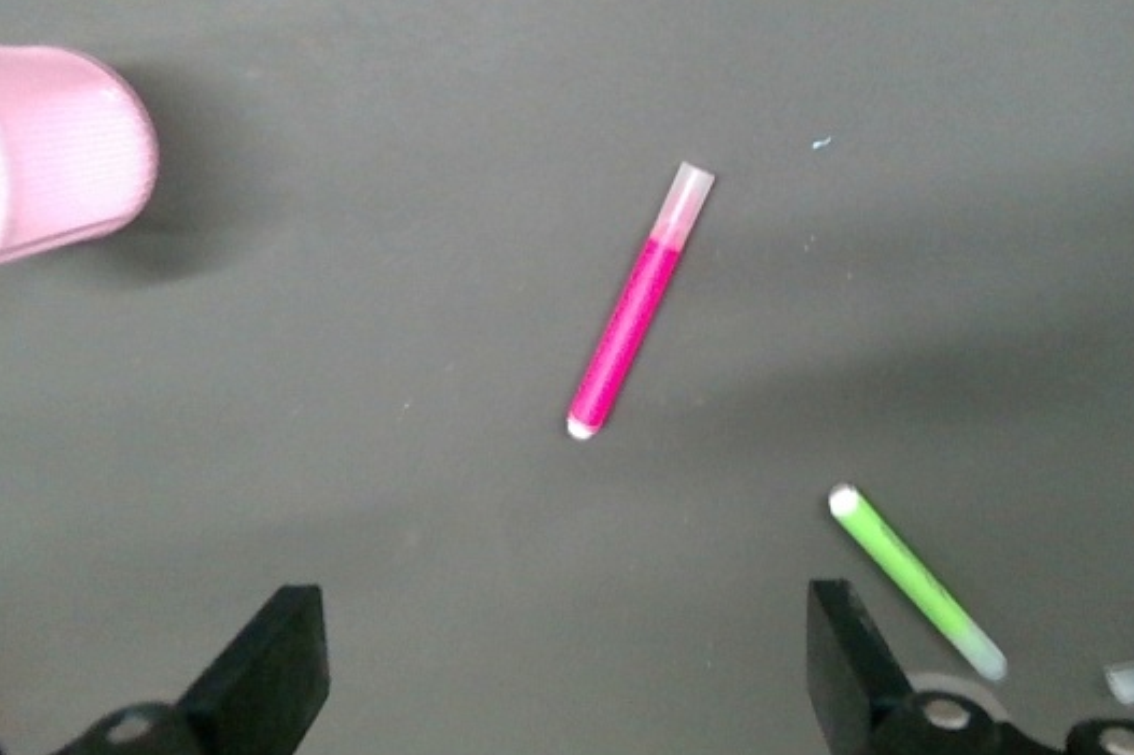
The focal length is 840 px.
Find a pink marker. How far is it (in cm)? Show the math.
Position in the image: (638, 328)
Opposite edges: (577, 437), (699, 168)
Size in pixels = √((699 − 577)² + (437 − 168)²) = 295 px
Real size ≈ 13.5 cm
Depth = focal length × real size ÷ size in pixels = 840 × 13.5 ÷ 295 = 38.4 cm
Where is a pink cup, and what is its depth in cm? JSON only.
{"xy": [24, 164], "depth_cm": 27.7}
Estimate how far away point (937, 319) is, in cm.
38.3
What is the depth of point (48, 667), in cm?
43.1
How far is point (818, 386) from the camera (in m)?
0.39
